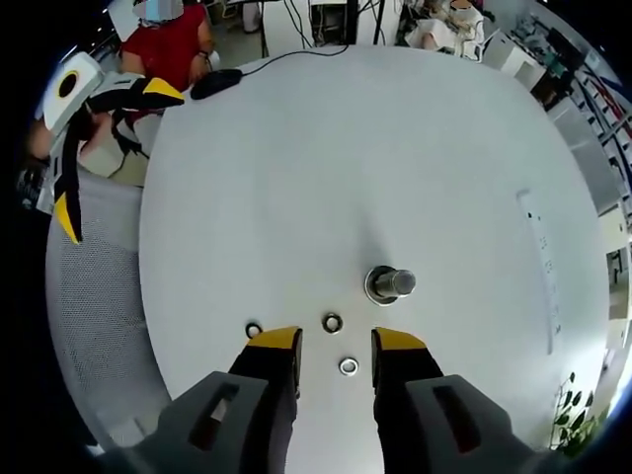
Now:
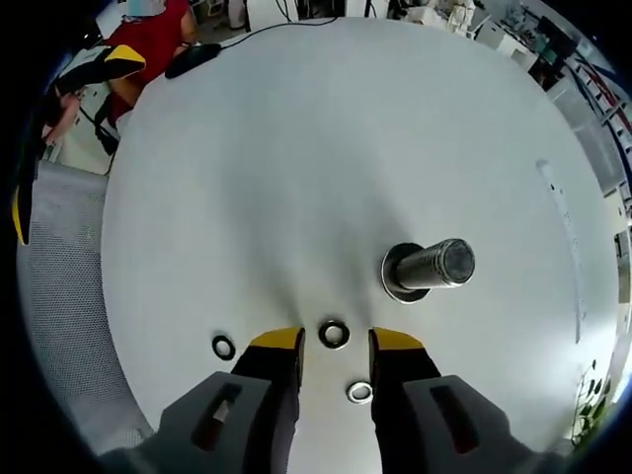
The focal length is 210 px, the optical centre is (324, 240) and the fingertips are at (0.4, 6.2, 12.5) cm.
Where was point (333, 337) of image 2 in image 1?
[332, 325]
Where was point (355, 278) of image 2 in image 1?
[348, 285]
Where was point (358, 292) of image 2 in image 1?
[350, 295]
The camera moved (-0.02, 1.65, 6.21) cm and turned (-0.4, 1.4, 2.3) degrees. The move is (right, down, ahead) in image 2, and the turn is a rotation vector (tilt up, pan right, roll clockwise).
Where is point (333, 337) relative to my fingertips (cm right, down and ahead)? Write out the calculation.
Match in image 1: (332, 325)
Lens distortion: small
With the camera's turn undone = (332, 325) rotated by (0.4, -1.4, -2.3) degrees = (330, 323)
Disparity in y = 323 - 337 = -14 px
Pixels from centre = 323 - 240 = 83 px
Depth = (focal length * move down - pixels from centre * move ahead) / disparity = (210 * 1.65 - 83 * 6.21) / (-14) = (346.5 - 515.43) / (-14) = -168.93 / (-14) = 12.1 cm
Right of the camera ≈ 0.5 cm
Down from the camera ≈ 6.1 cm
Offset = (right, down, depth) - fingertips = (0.5, 6.1, 12.1) - (0.4, 6.2, 12.5) = (0.1, -0.1, -0.4) cm
Between the fingers? yes
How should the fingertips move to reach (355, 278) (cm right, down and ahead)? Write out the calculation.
Match in image 1: (348, 285)
Lens distortion: small
With the camera's turn undone = (348, 285) rotated by (0.4, -1.4, -2.3) degrees = (345, 282)
Disparity in x = 345 - 355 = -10 px
Pixels from centre = 345 - 324 = 21 px
Depth = (focal length * move right - pixels from centre * move ahead) / disparity = (210 * (-0.02) - 21 * 6.21) / (-10) = (-4.2 - 130.41) / (-10) = -134.61 / (-10) = 13.5 cm
Right of the camera = (x - centre x) * depth / focal length = (355 - 324) * 13.5 / 210 = 2.0 cm
Down from the camera = (y - centre y) * depth / focal length = (278 - 240) * 13.5 / 210 = 2.4 cm
Offset = (right, down, depth) - fingertips = (2.0, 2.4, 13.5) - (0.4, 6.2, 12.5) = (1.6, -3.8, 1.0) cm
Between the fingers? no
